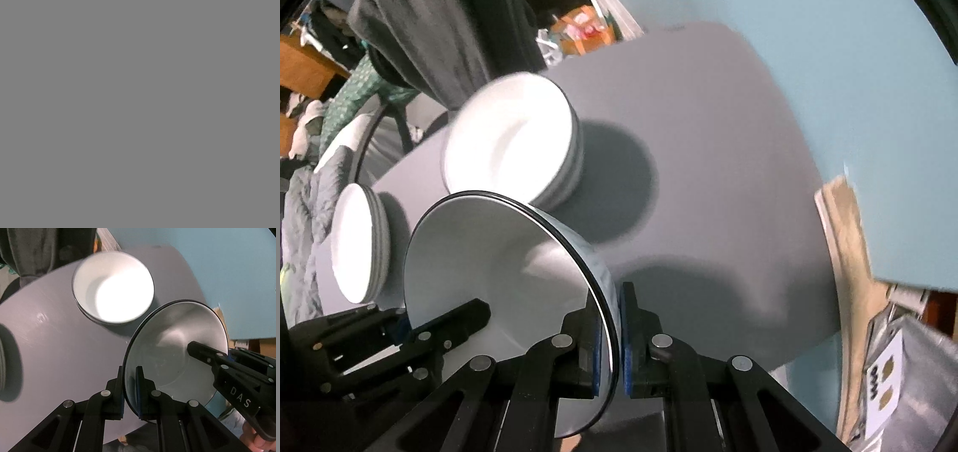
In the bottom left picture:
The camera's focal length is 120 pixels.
The grey table seen at (60, 346) and the pale blue wall seen at (210, 252) sit about 41.3 centimetres from each other.
Pixel (170, 271) and pixel (86, 398) sit about 34.1 centimetres from each other.
Pixel (144, 291) and pixel (165, 398) sit about 16.2 centimetres from each other.
